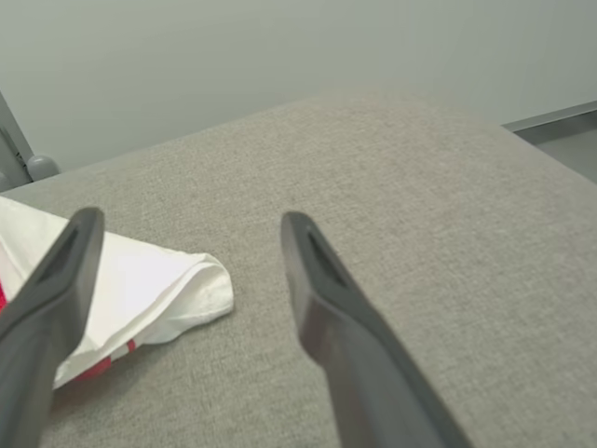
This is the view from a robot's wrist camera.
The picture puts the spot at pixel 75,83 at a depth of 21.8 inches.
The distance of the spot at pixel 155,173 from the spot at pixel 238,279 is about 5.2 inches.
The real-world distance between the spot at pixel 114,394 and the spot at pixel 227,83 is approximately 20.4 inches.
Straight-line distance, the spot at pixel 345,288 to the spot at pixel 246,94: 23.7 inches.
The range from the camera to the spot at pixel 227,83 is 24.8 inches.
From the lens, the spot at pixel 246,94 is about 25.6 inches away.
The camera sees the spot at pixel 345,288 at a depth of 3.4 inches.
